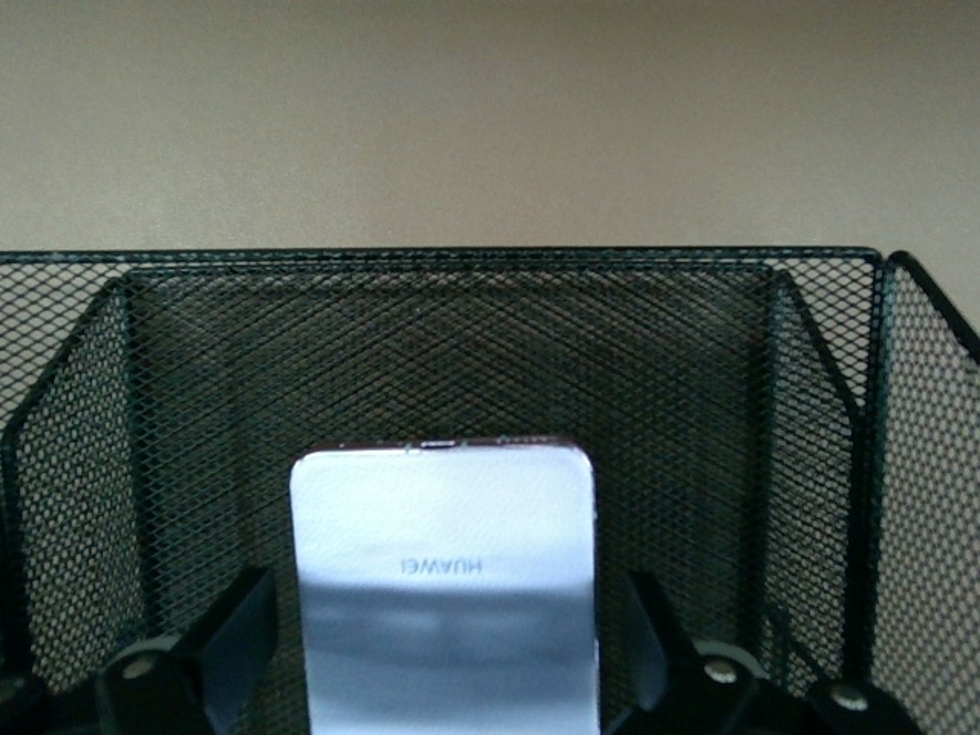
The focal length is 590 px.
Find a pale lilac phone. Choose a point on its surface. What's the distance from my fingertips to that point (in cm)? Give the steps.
Where the fingertips would meet: at (454, 585), depth ≈ 16.4 cm
Pale lilac phone: at (443, 607), depth ≈ 14.0 cm
Ahead = object depth − fingertip depth = 14.0 − 16.4 = -2.4 cm
Right of the fingertips ≈ -0.1 cm
Down from the fingertips ≈ -0.3 cm
Straight-line distance = √(ahead² + right² + down²) = √((-2.4)² + (-0.1)² + (-0.3)²) = 2.4 cm
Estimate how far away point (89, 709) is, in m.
0.10
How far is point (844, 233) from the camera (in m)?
0.22
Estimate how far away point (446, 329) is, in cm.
21.9
